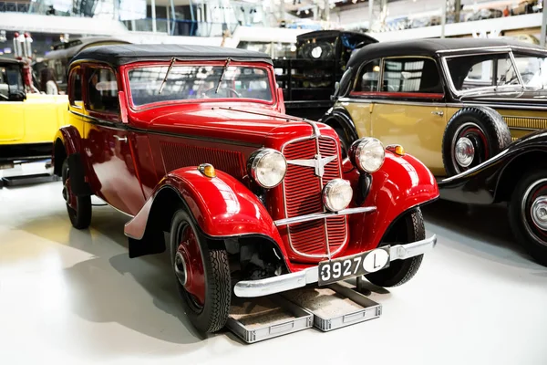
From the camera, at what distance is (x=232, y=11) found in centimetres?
1911

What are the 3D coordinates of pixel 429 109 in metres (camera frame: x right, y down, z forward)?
(1.60, -0.75, 5.25)

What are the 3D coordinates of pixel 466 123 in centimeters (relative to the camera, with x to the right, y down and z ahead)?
(173, -53, 460)

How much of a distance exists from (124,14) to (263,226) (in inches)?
657

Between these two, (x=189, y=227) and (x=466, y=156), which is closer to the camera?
(x=189, y=227)

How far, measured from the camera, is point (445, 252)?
4.30 m

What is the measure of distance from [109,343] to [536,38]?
15108 millimetres

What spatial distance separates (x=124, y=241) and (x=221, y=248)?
7.32ft

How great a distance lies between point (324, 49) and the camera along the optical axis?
9867 millimetres

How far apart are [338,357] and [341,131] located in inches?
170

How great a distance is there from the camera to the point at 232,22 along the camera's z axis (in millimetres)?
19047

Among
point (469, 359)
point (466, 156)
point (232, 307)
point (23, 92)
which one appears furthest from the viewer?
point (23, 92)

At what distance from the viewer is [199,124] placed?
11.1ft

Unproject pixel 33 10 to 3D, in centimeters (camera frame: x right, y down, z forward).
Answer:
(-745, -533, 1592)

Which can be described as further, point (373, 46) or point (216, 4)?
point (216, 4)

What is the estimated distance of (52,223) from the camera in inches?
207

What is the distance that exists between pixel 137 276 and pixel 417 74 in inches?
141

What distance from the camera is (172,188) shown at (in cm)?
288

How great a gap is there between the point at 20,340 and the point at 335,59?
778 centimetres

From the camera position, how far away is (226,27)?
1883cm

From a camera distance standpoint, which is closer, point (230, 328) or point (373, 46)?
point (230, 328)

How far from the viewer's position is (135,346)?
9.17ft

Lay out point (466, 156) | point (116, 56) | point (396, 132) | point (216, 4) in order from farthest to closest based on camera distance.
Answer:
1. point (216, 4)
2. point (396, 132)
3. point (466, 156)
4. point (116, 56)
